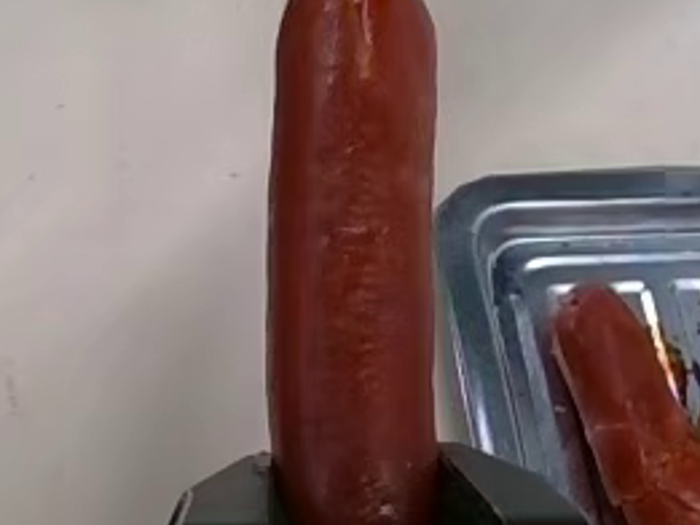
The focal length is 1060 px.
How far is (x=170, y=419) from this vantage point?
0.609 ft

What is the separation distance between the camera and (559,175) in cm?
21.6

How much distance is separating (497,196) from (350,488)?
0.13 m

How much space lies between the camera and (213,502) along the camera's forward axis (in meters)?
0.08

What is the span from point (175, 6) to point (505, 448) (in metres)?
0.12

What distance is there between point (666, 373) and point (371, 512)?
128 mm

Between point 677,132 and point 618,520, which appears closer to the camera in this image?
point 618,520

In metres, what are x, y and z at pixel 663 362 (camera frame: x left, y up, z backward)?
(-0.059, -0.019, -0.202)

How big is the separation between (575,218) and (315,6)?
11.9 cm

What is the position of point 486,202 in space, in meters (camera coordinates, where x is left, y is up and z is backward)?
(-0.026, 0.011, -0.210)

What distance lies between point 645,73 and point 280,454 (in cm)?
17.9

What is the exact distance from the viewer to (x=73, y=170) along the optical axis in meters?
0.21

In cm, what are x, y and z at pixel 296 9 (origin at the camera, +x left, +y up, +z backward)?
(0.5, 2.5, -10.7)

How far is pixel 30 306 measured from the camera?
19.2 cm

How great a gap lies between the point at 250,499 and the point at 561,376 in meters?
0.12

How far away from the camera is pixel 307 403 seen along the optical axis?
0.299 ft

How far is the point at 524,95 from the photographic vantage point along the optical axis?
23.7 centimetres

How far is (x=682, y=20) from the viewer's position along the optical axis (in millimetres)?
256

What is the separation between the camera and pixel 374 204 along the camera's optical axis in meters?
0.10
